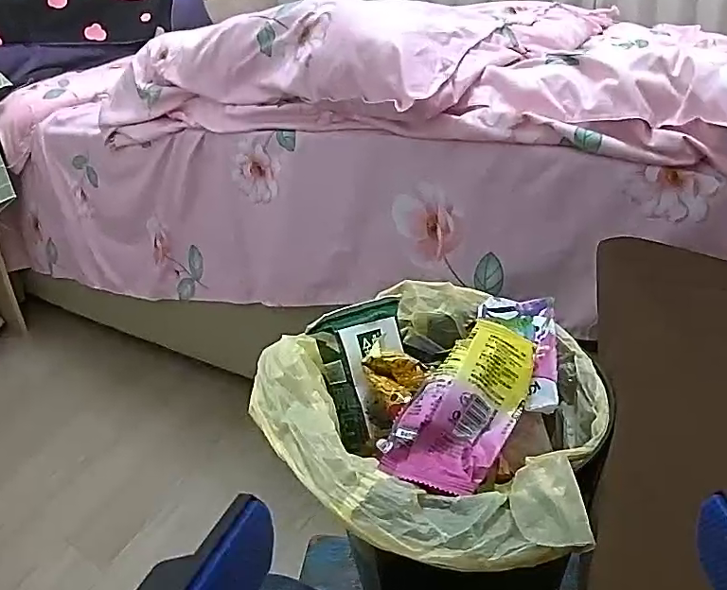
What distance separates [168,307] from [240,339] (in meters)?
0.204

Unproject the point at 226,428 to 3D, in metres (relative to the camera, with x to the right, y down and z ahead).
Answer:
(-0.278, 0.257, 1.113)

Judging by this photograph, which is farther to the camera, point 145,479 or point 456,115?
point 145,479

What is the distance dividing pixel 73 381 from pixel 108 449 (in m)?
0.291

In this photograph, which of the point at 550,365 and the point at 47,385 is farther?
the point at 47,385

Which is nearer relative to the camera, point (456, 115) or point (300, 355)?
point (300, 355)

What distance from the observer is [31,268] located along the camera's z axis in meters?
1.496

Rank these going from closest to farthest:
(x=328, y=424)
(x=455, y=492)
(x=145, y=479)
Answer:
(x=455, y=492), (x=328, y=424), (x=145, y=479)

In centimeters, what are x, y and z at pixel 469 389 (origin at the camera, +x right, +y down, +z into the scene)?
(6.3, 5.7, 34.4)

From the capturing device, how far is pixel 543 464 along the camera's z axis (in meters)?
0.304

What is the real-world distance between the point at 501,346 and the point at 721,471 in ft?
0.530

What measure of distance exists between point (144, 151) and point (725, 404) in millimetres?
1012

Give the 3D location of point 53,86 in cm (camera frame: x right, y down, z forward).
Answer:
(-83.3, -54.9, 129.8)

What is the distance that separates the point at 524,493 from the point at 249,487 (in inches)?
30.71

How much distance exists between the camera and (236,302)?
1.056 m

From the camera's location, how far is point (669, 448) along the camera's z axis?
0.302 metres

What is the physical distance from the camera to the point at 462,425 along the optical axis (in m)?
0.339

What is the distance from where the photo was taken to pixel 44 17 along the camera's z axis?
57.69 inches

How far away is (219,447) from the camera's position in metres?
1.069

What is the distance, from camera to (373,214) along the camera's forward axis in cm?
81.8

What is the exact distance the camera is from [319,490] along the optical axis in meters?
0.309

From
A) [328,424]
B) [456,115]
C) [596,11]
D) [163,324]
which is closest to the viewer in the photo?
[328,424]

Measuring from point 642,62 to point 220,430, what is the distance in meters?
0.966
